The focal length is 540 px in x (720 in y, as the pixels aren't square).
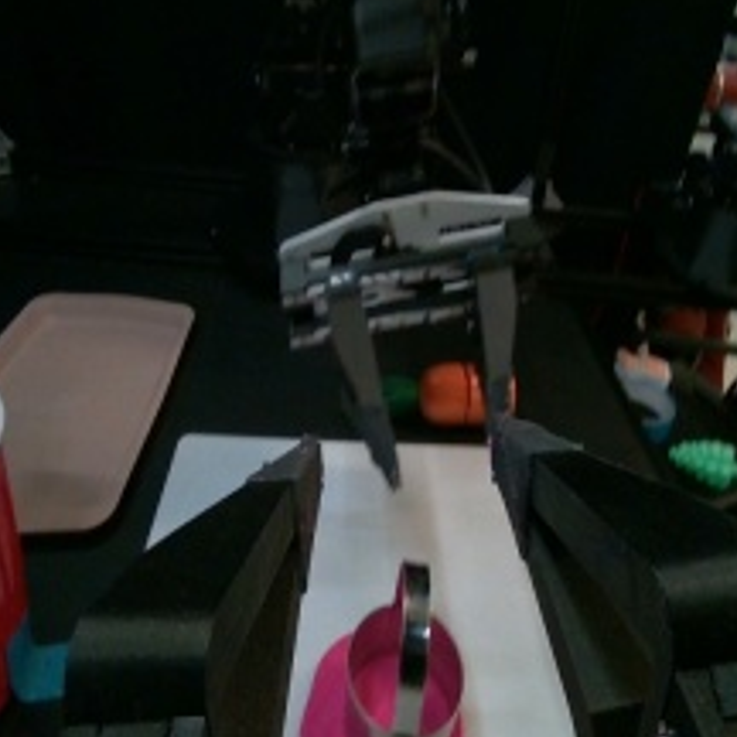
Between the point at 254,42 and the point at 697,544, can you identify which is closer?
the point at 697,544

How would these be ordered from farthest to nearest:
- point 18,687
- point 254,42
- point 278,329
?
point 254,42 → point 278,329 → point 18,687

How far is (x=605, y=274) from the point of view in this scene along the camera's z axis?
22.49 inches

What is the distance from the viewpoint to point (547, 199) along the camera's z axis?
2.170ft

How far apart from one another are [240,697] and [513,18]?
0.620m

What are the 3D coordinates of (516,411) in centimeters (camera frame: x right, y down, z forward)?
(12.0, 2.6, 42.6)

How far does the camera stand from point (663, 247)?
1.983ft

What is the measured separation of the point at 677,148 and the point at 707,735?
0.702 m

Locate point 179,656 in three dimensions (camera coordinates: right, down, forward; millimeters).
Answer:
(-25, 29, 71)

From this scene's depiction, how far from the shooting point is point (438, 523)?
1.125 ft

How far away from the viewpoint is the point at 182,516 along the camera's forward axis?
13.04 inches

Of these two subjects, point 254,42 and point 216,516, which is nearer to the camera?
point 216,516

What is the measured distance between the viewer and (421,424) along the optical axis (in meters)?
0.404

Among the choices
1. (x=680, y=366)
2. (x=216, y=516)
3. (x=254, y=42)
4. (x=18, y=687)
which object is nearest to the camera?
(x=216, y=516)

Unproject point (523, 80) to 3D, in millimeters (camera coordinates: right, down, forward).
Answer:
(182, -254, 613)

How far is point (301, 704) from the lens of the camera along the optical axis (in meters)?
0.262

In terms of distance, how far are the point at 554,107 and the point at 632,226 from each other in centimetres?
15.9

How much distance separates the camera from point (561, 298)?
0.561m

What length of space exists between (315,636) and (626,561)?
233 millimetres

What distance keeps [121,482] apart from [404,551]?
0.179 meters

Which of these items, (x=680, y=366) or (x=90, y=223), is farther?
(x=680, y=366)

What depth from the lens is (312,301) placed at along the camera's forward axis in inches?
10.24

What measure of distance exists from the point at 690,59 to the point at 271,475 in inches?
26.69
